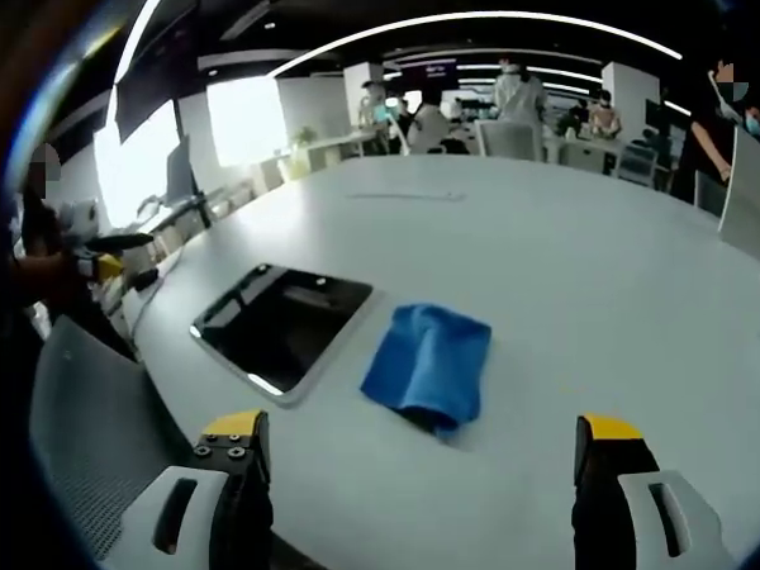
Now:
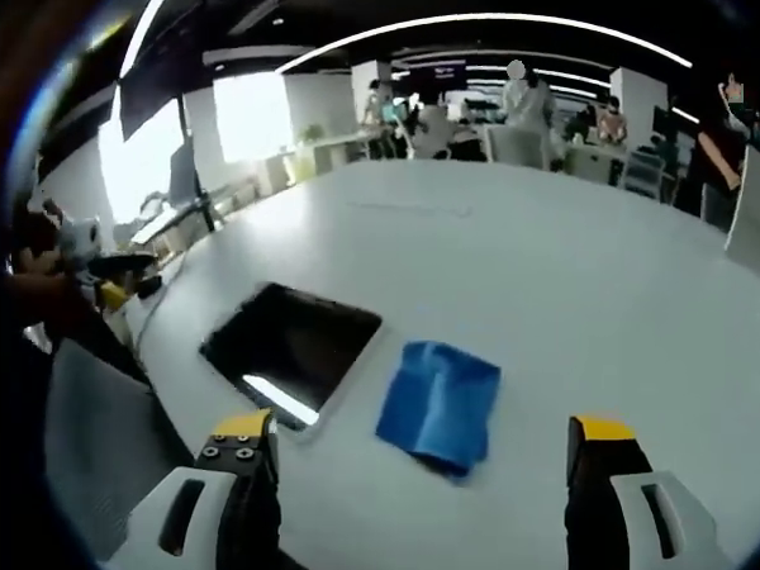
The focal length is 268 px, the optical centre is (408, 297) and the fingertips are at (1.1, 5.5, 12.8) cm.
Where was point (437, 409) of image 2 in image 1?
[426, 364]
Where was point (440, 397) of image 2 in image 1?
[429, 353]
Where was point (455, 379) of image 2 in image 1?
[446, 338]
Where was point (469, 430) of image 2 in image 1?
[459, 386]
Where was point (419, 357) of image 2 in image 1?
[409, 318]
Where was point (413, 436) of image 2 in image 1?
[400, 393]
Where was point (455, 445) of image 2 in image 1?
[444, 399]
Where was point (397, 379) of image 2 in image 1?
[385, 339]
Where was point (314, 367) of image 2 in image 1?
[303, 336]
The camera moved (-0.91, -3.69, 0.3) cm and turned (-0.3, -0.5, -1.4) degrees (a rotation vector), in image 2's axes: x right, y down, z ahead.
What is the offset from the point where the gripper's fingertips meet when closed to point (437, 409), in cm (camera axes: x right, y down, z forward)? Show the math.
In image 1: (426, 364)
Lens distortion: too large to triangulate
Depth ≈ 18.6 cm
Right of the camera ≈ 2.2 cm
Down from the camera ≈ 8.3 cm
Offset = (right, down, depth) - fingertips = (2.2, 8.3, 18.6) - (1.1, 5.5, 12.8) = (1.1, 2.8, 5.8) cm
Between the fingers? no
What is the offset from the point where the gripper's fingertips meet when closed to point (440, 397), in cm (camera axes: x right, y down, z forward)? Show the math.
In image 1: (429, 353)
Lens distortion: too large to triangulate
Depth ≈ 19.5 cm
Right of the camera ≈ 2.4 cm
Down from the camera ≈ 7.6 cm
Offset = (right, down, depth) - fingertips = (2.4, 7.6, 19.5) - (1.1, 5.5, 12.8) = (1.3, 2.1, 6.7) cm
Between the fingers? no
